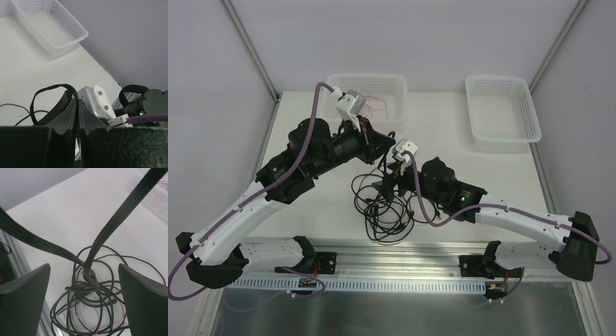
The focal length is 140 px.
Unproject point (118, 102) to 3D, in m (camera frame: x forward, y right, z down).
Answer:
(0.755, 0.181, 0.102)

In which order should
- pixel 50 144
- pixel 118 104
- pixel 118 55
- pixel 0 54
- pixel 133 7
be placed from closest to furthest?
1. pixel 50 144
2. pixel 0 54
3. pixel 133 7
4. pixel 118 104
5. pixel 118 55

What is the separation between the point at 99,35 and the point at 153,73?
1.206 feet

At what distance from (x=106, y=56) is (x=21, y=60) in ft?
1.608

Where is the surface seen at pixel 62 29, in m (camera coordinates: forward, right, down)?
(0.835, -0.137, -0.331)

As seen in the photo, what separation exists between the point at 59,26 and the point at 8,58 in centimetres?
39.0

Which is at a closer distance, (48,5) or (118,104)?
(118,104)

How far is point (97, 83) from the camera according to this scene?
2.475ft

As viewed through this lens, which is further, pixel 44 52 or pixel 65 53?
pixel 65 53

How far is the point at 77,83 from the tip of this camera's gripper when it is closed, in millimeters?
546

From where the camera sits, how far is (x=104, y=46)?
0.836 m

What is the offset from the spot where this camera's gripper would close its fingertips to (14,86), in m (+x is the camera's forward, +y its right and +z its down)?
(0.392, -0.273, -0.011)

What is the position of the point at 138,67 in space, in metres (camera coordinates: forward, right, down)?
(0.774, 0.295, -0.089)

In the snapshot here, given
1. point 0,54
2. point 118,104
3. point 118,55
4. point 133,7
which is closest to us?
point 0,54

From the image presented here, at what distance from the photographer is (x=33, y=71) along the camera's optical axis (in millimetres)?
611

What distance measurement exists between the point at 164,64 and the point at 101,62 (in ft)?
1.119

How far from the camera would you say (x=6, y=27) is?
664mm

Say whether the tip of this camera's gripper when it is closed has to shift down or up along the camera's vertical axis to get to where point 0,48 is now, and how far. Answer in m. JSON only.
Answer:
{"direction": "up", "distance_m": 0.182}

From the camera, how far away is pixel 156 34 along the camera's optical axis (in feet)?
2.116

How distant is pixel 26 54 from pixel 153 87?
692 mm

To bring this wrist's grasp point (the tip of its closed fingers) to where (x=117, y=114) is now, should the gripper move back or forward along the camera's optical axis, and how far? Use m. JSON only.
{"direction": "forward", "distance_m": 0.107}

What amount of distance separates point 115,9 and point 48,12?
16.35 inches

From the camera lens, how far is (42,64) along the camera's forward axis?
65.4 cm

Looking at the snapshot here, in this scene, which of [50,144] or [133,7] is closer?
[50,144]

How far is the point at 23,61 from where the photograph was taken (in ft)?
2.021

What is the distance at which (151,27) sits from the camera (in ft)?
2.114

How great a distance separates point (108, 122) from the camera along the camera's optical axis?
159mm
